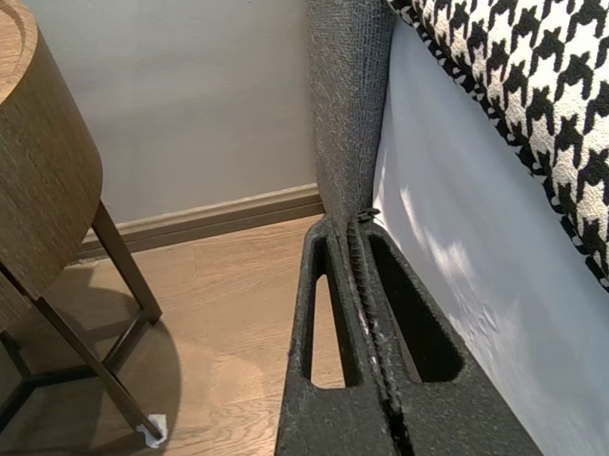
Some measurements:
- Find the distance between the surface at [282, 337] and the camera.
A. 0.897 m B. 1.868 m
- A
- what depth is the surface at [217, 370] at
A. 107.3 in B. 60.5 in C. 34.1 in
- C
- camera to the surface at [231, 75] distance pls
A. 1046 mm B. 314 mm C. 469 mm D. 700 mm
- D
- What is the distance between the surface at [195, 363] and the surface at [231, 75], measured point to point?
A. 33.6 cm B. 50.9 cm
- B
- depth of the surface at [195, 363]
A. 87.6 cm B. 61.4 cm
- A
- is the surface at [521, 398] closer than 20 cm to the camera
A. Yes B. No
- B
